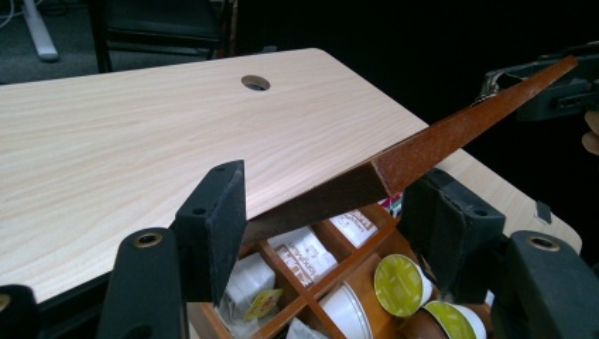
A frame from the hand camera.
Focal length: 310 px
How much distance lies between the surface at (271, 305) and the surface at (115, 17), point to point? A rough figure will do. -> 109cm
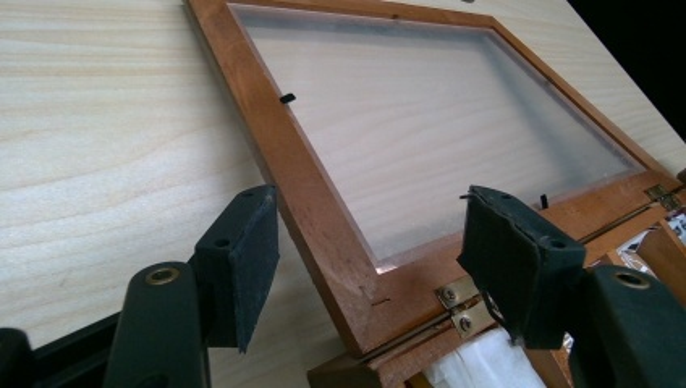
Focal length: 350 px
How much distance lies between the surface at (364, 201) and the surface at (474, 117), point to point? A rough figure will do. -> 13cm
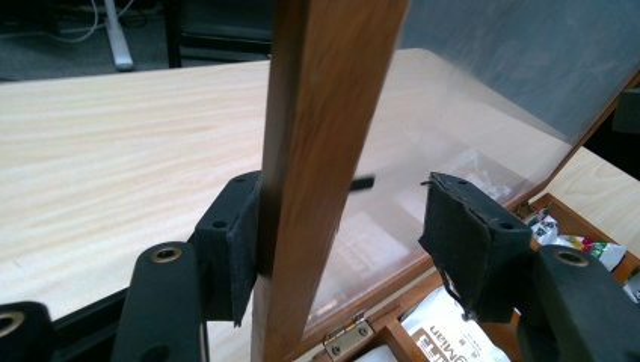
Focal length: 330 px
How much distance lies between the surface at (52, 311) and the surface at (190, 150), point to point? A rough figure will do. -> 15cm
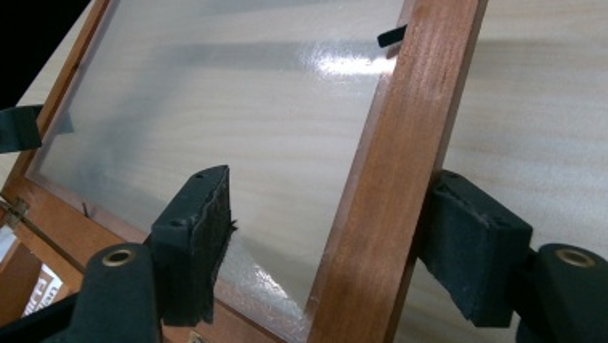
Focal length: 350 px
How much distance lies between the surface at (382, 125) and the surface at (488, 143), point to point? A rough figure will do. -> 7cm
